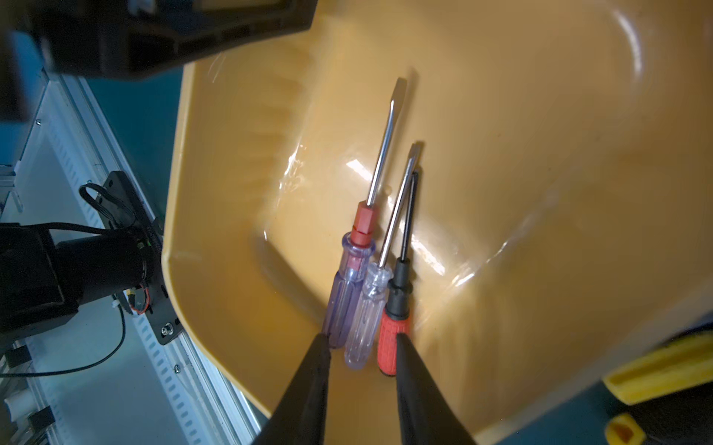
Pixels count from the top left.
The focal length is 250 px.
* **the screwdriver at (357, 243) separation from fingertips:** 7 cm.
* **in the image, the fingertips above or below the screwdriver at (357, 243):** Below.
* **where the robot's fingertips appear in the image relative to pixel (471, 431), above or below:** Above.
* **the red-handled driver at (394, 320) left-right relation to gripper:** Right.
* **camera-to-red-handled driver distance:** 15 cm.
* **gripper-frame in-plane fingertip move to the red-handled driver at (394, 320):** Right 2 cm / down 3 cm.
